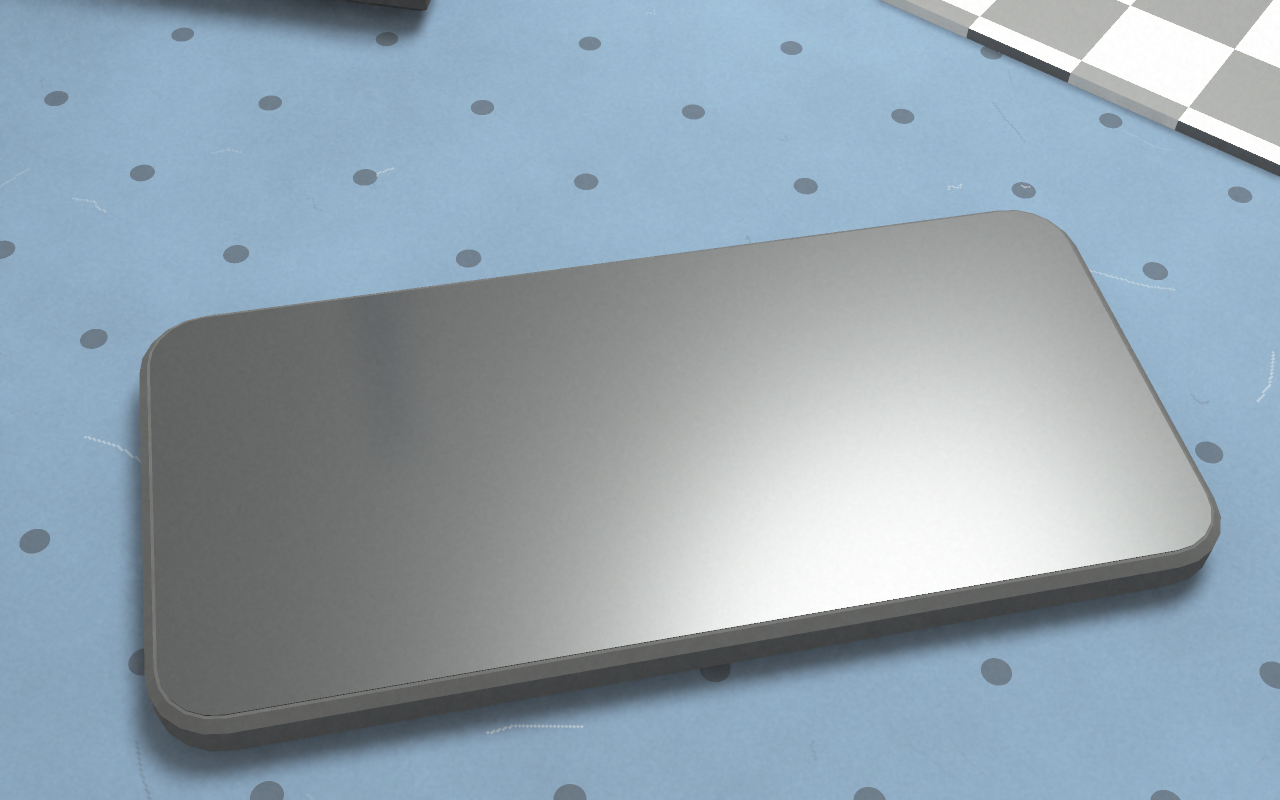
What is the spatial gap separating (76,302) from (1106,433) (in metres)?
0.17

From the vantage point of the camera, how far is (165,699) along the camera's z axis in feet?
0.70

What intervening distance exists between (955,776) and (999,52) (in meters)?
0.16

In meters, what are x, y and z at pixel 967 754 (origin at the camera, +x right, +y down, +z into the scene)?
(0.046, 0.050, 0.220)

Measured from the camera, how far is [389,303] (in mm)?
260

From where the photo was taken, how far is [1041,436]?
24.6 centimetres

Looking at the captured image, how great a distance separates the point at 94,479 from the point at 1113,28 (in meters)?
0.22

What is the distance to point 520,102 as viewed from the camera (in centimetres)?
30.6

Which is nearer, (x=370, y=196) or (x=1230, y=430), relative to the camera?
(x=1230, y=430)

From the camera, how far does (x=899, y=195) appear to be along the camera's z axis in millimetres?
293

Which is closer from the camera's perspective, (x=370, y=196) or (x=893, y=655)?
(x=893, y=655)

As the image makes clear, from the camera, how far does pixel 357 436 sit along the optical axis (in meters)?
0.24

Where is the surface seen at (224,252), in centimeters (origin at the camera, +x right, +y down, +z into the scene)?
(-7.4, -2.6, 27.8)

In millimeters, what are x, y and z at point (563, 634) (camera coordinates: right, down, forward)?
(-11, 33, 221)

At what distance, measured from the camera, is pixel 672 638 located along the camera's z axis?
0.726 ft

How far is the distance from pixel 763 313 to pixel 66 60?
0.15 metres

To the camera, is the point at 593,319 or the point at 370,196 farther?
the point at 370,196

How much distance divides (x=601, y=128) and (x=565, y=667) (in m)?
0.12

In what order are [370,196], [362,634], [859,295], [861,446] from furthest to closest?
1. [370,196]
2. [859,295]
3. [861,446]
4. [362,634]

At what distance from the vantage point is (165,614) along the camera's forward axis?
221mm

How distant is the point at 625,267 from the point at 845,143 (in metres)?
0.06

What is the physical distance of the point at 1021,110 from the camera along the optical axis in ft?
1.01

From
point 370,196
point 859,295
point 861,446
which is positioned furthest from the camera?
point 370,196
